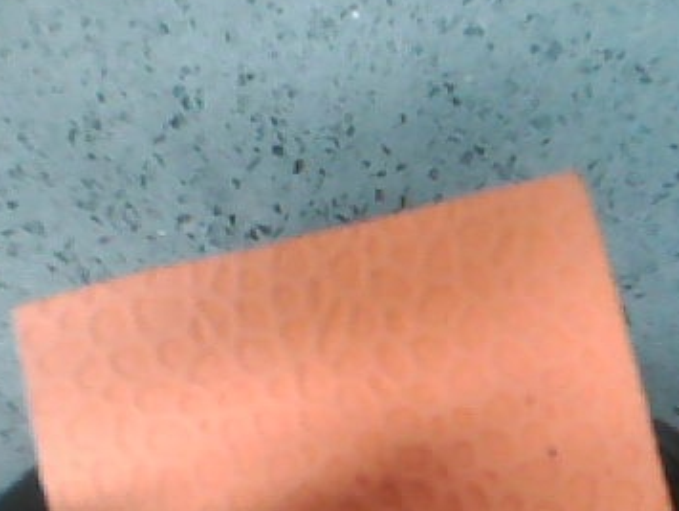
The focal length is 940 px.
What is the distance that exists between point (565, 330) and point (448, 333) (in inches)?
0.45

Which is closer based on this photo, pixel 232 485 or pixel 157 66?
pixel 232 485

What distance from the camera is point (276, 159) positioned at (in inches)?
7.19

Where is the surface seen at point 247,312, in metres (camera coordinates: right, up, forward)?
(-0.009, -0.006, 0.092)

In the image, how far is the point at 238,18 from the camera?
19.0 centimetres

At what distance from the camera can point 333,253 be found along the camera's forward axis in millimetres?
93

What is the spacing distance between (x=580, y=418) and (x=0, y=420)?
11.9 centimetres

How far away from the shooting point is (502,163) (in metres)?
0.18

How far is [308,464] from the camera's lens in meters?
0.09

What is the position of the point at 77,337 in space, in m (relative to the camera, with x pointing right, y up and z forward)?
(-0.025, -0.008, 0.092)

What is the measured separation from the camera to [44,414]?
91mm

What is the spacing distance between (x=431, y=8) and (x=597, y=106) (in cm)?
3.8

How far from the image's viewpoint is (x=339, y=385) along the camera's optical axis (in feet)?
0.30

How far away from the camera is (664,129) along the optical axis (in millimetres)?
180

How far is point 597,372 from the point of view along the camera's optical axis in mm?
90

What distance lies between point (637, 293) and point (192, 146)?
0.09 m

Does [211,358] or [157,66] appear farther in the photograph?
[157,66]

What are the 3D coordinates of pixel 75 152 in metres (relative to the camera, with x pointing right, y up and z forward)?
(-0.051, 0.020, 0.184)

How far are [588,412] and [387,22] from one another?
11.7cm

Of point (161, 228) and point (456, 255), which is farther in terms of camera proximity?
point (161, 228)
